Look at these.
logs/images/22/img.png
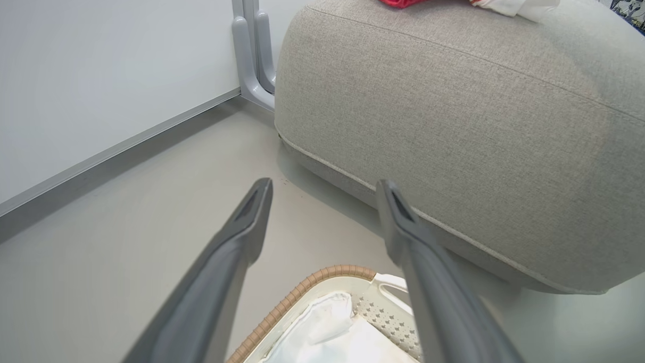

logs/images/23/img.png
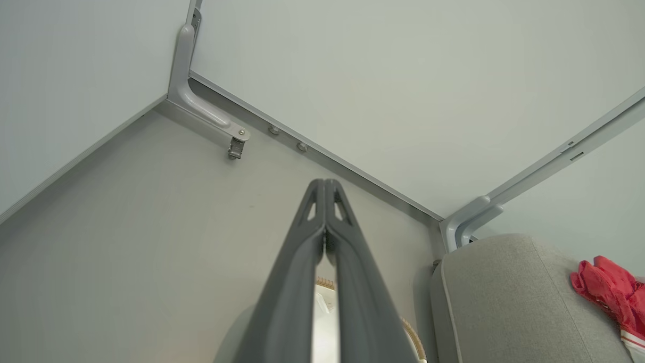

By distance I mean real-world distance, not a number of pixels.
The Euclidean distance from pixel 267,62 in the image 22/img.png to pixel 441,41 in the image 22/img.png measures 476 mm.
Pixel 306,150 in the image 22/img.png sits 440 mm from the camera.
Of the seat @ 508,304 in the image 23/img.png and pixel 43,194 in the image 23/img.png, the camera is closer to pixel 43,194 in the image 23/img.png.
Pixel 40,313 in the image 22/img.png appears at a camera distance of 295 mm.
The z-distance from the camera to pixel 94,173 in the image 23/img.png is 413 mm.
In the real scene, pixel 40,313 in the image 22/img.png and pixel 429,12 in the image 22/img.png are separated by 599 mm, point to point.
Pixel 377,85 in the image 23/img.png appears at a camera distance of 615 mm.
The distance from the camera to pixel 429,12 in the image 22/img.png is 303 mm.
